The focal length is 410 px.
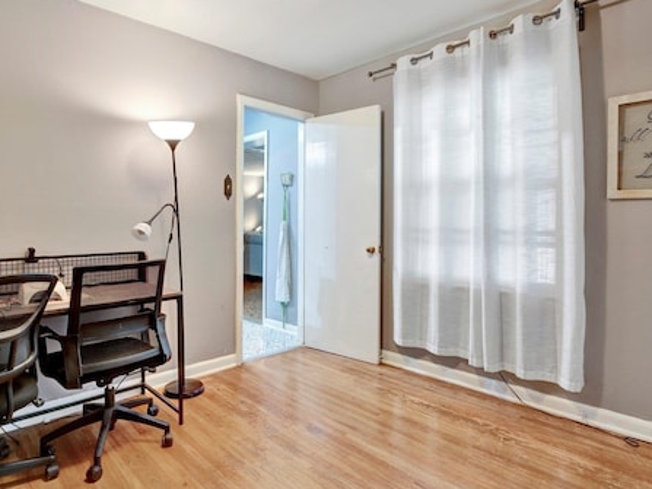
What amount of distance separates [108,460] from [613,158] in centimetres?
306

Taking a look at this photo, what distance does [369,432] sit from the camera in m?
2.35

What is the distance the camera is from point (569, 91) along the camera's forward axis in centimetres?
240

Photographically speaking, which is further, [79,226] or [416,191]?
[416,191]

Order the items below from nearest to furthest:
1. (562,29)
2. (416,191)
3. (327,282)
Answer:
1. (562,29)
2. (416,191)
3. (327,282)

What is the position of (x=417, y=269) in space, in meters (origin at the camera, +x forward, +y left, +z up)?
(3.13, -0.66, -0.18)

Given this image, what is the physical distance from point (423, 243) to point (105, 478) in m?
2.39

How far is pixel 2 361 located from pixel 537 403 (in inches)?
115

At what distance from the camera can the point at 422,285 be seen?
3.12 meters

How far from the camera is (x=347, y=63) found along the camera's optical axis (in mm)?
3494

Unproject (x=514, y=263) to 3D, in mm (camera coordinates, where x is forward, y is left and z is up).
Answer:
(2684, -1141, -110)

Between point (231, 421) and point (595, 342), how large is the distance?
2.14 metres

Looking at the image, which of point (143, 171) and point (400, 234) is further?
point (400, 234)

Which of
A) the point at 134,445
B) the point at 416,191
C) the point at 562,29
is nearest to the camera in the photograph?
the point at 134,445

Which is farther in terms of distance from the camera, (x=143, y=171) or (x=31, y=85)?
(x=143, y=171)

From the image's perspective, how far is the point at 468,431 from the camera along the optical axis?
95.4 inches

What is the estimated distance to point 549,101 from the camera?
8.24ft

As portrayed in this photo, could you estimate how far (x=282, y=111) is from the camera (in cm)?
352

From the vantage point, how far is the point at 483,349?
2792 mm

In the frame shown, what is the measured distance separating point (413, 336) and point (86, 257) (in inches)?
92.4

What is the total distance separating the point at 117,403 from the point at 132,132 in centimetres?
173

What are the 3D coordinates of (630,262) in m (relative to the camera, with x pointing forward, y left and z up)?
(2.43, -1.63, -0.09)

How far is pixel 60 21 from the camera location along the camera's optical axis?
223 cm
